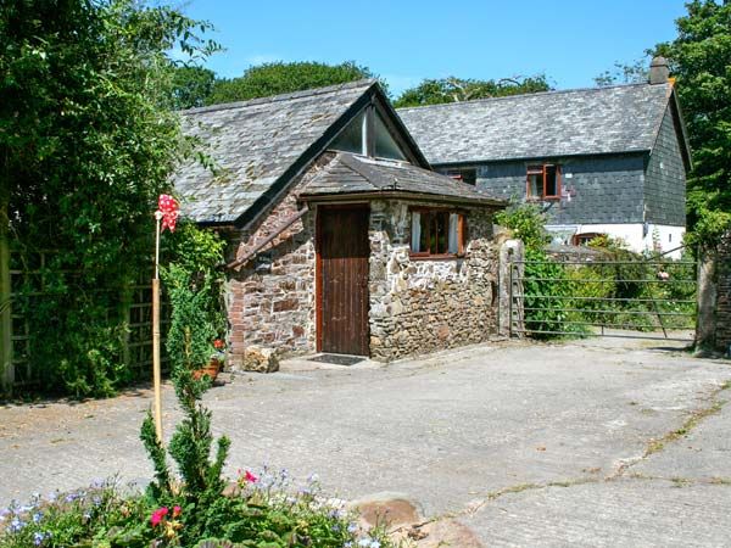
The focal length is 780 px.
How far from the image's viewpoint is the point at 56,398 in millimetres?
10914

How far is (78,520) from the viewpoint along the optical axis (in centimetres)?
489

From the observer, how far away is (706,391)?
11.6m

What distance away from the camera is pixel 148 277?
39.9 feet

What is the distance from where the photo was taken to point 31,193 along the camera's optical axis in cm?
1098

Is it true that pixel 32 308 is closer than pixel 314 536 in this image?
No

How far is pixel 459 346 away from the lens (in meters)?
16.8

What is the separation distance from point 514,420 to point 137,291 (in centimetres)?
626

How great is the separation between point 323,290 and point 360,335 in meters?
1.16

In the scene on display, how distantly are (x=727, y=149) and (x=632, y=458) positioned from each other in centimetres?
2942

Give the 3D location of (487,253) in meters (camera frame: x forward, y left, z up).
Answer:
(17.67, -2.78, 0.46)

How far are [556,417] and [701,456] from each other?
2.21 meters

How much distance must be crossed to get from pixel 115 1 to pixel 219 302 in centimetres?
519

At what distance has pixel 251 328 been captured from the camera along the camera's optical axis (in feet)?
44.9

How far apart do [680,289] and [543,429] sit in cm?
1590

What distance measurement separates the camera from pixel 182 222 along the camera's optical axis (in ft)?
41.4

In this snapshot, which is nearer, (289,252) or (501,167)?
(289,252)

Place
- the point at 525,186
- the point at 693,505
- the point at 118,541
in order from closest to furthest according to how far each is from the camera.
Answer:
the point at 118,541
the point at 693,505
the point at 525,186

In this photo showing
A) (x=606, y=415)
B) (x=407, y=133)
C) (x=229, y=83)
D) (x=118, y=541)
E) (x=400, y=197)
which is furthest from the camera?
(x=229, y=83)

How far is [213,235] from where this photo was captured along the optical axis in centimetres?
1320

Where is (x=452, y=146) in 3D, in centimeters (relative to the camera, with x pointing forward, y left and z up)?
(3156, -353, 516)

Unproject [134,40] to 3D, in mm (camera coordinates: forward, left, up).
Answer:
(11469, 3398, 3434)

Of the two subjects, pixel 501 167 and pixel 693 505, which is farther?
pixel 501 167
